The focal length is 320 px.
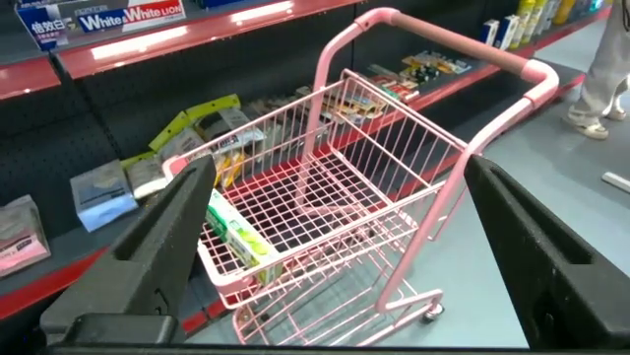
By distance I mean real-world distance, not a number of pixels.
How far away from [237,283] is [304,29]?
85.7 centimetres

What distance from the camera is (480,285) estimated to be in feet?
3.874

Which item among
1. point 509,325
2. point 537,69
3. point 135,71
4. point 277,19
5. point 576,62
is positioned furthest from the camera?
point 576,62

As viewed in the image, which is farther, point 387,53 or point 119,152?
point 387,53

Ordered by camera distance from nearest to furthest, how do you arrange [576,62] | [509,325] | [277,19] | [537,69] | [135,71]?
[537,69] < [277,19] < [135,71] < [509,325] < [576,62]

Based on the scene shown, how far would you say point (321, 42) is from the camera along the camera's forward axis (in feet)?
3.589

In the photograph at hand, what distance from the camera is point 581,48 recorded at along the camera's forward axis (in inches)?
94.81

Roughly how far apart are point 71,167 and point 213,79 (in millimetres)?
460

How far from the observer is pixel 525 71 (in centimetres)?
51.0

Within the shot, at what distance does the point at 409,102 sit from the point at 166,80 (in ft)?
2.591

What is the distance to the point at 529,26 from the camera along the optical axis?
1417 millimetres

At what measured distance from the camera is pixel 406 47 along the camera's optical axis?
1.299 meters

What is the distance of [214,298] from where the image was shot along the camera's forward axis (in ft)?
3.533

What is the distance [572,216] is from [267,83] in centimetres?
139.4

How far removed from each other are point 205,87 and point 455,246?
1.087m

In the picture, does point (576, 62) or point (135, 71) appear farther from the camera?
point (576, 62)

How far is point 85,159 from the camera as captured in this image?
913 millimetres

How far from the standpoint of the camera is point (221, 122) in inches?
35.54

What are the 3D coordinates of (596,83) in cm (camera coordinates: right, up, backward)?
(144.9, 49.1, -163.4)

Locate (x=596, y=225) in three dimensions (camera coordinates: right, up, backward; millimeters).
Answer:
(1207, -188, -1364)

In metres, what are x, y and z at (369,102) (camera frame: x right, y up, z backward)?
(0.197, 0.258, -1.074)

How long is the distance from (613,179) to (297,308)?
1544mm

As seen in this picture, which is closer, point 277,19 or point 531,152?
point 277,19
